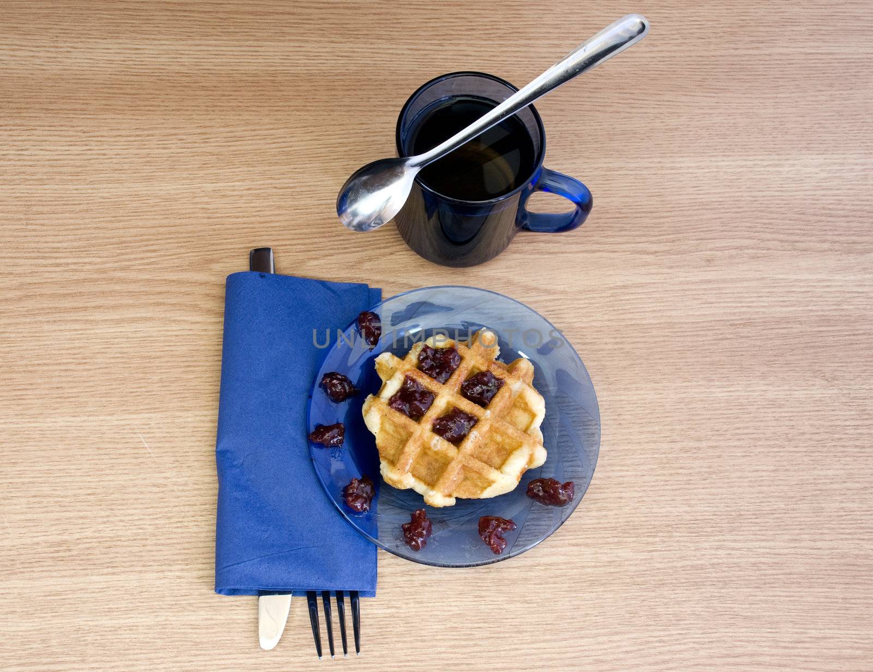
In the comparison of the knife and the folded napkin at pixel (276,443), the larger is the knife.
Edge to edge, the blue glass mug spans 8.1 cm.
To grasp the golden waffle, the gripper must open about 9.1 cm.
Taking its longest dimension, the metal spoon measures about 18.1 cm.
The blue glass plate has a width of 15.6 cm.
